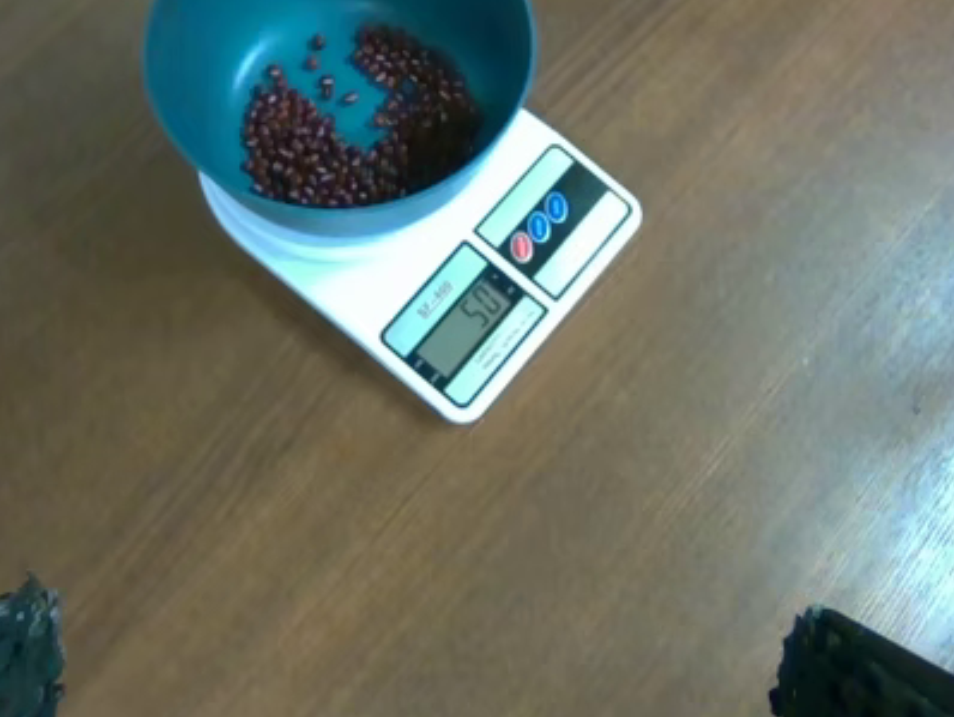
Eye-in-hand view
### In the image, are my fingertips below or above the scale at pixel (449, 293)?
Below.

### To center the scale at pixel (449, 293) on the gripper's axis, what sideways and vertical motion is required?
Right 0.8cm, down 6.6cm.

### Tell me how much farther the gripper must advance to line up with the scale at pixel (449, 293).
29.7cm.

